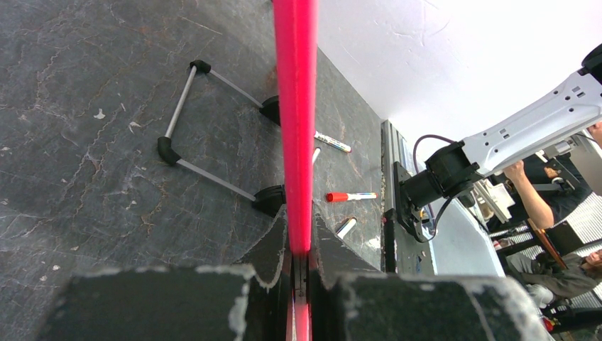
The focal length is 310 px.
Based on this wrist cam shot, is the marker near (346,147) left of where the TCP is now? no
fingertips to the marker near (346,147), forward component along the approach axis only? 291 millimetres more.
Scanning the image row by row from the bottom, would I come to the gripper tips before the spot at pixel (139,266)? No.
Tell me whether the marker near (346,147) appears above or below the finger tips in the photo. In the photo, the marker near (346,147) is above the finger tips.
